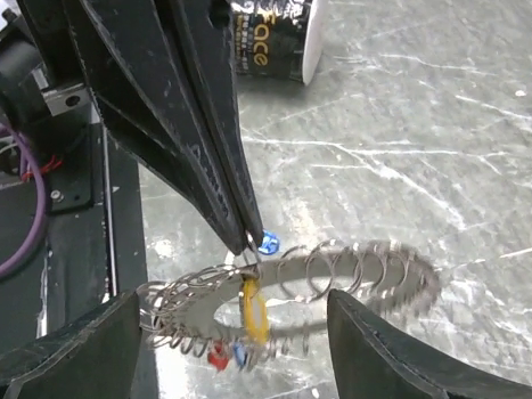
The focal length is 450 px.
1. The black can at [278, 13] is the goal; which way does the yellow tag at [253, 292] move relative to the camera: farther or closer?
Farther.
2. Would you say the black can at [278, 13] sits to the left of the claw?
Nope.
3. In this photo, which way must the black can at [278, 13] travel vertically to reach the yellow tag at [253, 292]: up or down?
Down.
